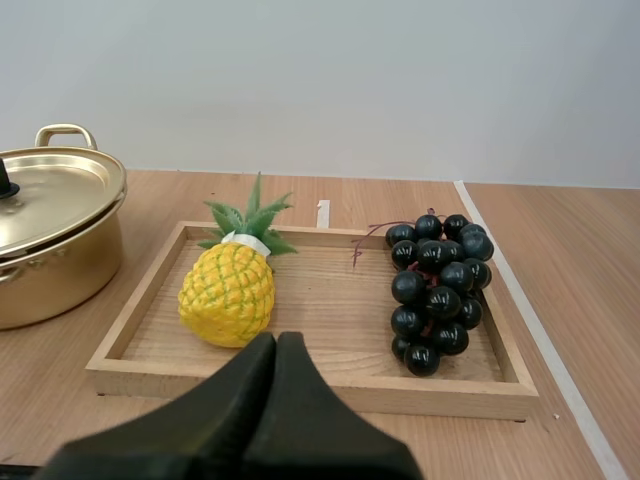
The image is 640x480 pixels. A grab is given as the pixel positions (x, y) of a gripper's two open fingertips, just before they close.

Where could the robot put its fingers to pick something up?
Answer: [[370, 297], [499, 300]]

